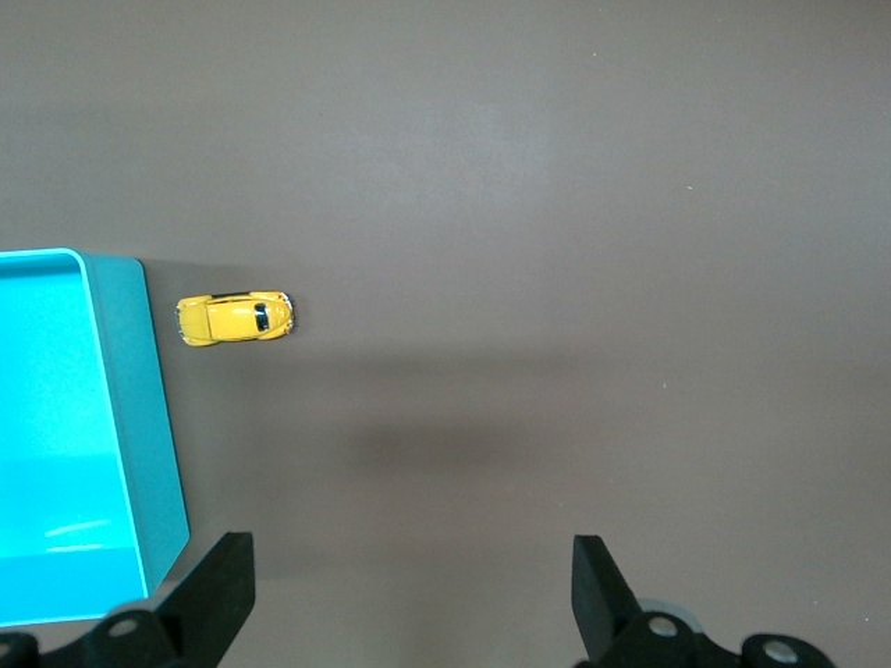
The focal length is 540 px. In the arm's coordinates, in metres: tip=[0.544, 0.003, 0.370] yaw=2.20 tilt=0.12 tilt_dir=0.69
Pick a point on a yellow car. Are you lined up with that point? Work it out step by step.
Yellow car: at (240, 316)
Going straight down, the gripper lands at: (436, 326)
Offset right in the picture ≈ -0.181 m
Offset up in the picture ≈ 0.018 m
Picture right, in the arm's axes = (cos(yaw), sin(yaw)) = (cos(2.20), sin(2.20)) = (-0.589, 0.808)
Picture up, in the arm's axes = (-sin(yaw), cos(yaw)) = (-0.808, -0.589)
Move = offset right × picture right + offset up × picture up = -0.181 × (-0.589, 0.808) + 0.018 × (-0.808, -0.589) = (0.092, -0.157) m
Goal = tip + move = (0.544, 0.003) + (0.092, -0.157) = (0.636, -0.154) m
Distance to move = √(0.092² + (-0.157)²) = 0.182 m
Lined up (within 0.02 m)? 0.182 ≥ 0.02, so no
